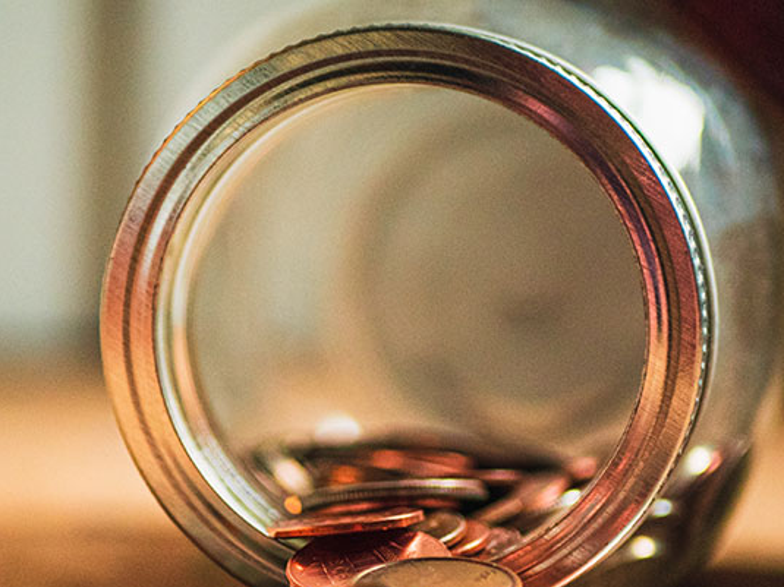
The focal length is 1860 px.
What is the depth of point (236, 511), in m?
0.252
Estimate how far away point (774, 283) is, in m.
0.267
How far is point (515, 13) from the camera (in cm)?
27.9
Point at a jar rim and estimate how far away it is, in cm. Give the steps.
Pixel: (462, 69)
Opposite edges: (101, 315), (708, 262)
Apparent span = sqrt((708 - 101)^2 + (315 - 262)^2) = 609 px
Physical span ≈ 7.8 cm
Distance from the camera = focal length * physical span / apparent span = 1860 * 7.8 / 609 = 23.8 cm
